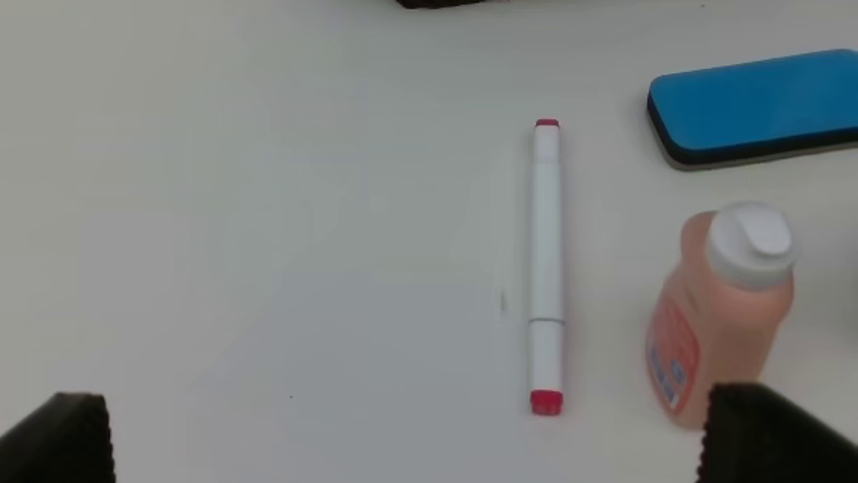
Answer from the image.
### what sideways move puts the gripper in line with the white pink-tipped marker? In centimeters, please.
right 7.4 centimetres

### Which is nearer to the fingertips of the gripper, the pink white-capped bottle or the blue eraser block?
the pink white-capped bottle

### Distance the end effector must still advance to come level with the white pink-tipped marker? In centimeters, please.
26.0 centimetres

